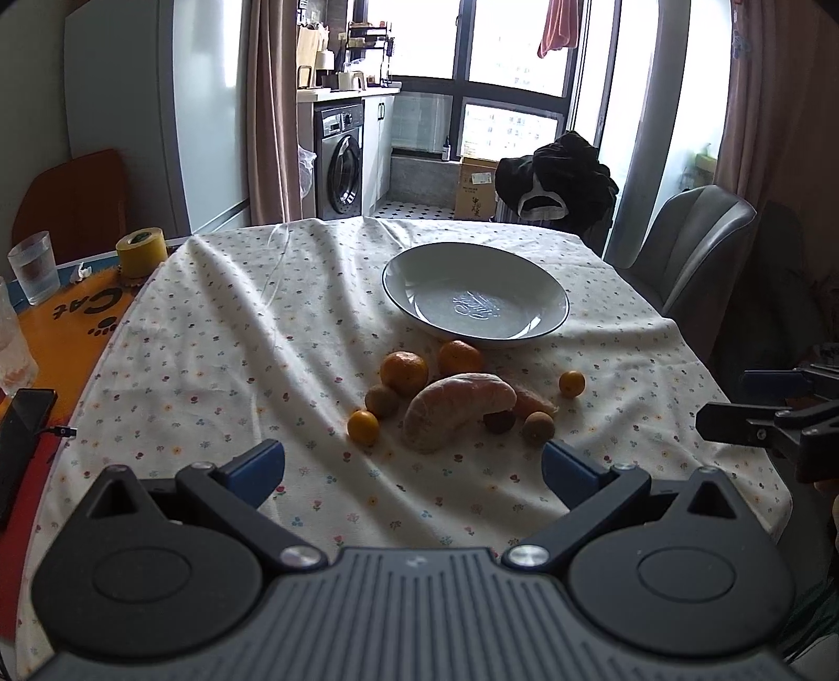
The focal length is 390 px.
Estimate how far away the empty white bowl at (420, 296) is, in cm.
42.9
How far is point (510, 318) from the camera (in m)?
0.431
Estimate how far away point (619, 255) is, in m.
1.361
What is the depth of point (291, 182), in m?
1.329
